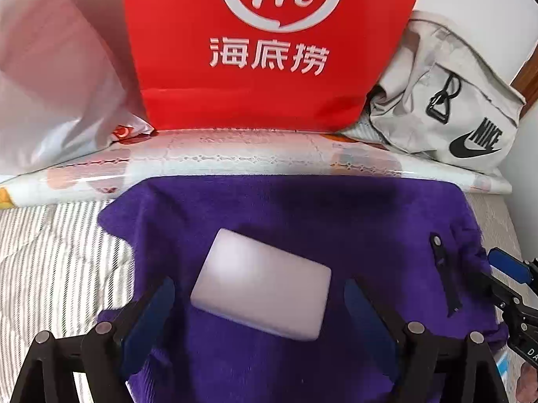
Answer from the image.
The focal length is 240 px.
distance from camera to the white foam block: 0.139 metres.
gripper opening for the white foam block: 0.053 metres.
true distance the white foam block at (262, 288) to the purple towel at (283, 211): 0.068 metres.
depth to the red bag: 0.146 metres.
